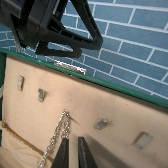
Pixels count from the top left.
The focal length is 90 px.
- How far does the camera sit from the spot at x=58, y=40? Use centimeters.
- around 9.3 centimetres
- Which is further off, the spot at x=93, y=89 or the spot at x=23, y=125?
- the spot at x=23, y=125
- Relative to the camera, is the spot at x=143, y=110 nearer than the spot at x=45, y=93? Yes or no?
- yes
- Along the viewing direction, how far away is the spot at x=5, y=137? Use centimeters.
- around 14.3 centimetres
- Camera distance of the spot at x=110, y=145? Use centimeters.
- around 10.8 centimetres
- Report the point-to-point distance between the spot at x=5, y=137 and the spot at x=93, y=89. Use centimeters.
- around 17.2 centimetres
